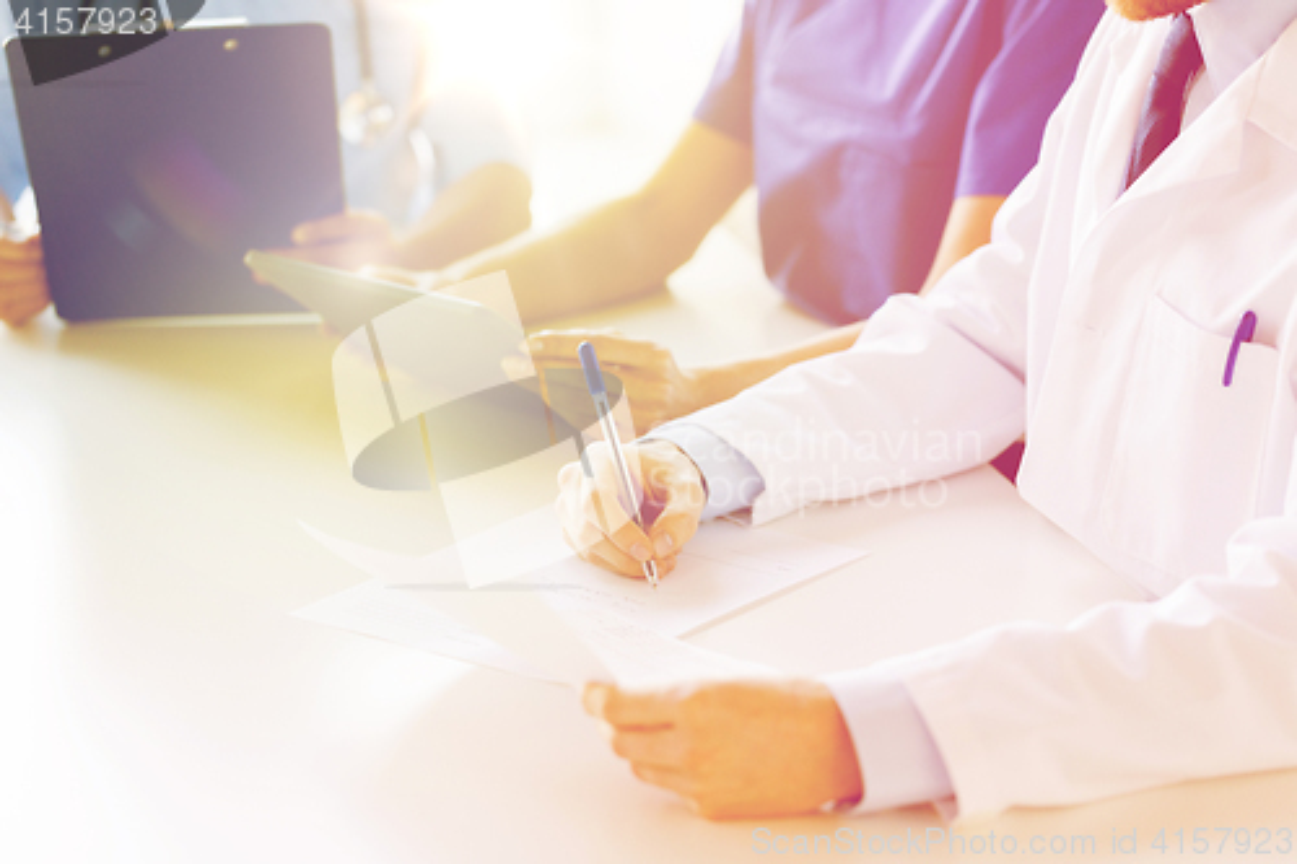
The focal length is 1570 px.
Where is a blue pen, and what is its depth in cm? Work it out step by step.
Pixel: (613, 442)
Opposite edges: (584, 343), (654, 587)
Apparent size = sqrt((654 - 584)**2 + (587 - 343)**2) = 254 px
Actual size ~ 15.2 cm
Depth = focal length * actual size / apparent size = 1570 * 15.2 / 254 = 94.0 cm
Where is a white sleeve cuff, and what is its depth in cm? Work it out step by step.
Pixel: (891, 740)
Opposite edges: (854, 670), (922, 803)
Apparent size = sqrt((922 - 854)**2 + (803 - 670)**2) = 149 px
Actual size ~ 6.9 cm
Depth = focal length * actual size / apparent size = 1570 * 6.9 / 149 = 72.7 cm
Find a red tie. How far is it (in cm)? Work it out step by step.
Pixel: (1166, 97)
Opposite edges: (1129, 188), (1191, 19)
Apparent size = sqrt((1191 - 1129)**2 + (188 - 19)**2) = 180 px
Actual size ~ 10.8 cm
Depth = focal length * actual size / apparent size = 1570 * 10.8 / 180 = 94.2 cm
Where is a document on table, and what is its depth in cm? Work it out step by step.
Pixel: (577, 605)
Opposite edges: (302, 616), (862, 553)
Apparent size = sqrt((862 - 302)**2 + (616 - 553)**2) = 564 px
Actual size ~ 31.4 cm
Depth = focal length * actual size / apparent size = 1570 * 31.4 / 564 = 87.4 cm
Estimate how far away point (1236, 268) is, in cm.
87.0
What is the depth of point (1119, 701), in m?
0.737
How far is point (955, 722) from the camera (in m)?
0.728
